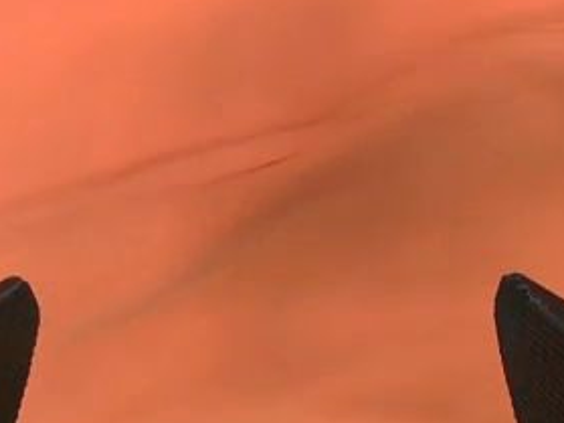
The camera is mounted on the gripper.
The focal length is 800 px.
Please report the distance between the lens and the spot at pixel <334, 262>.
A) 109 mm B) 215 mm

B

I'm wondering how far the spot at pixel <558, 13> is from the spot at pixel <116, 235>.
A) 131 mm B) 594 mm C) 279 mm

A

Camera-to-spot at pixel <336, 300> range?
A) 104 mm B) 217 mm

B

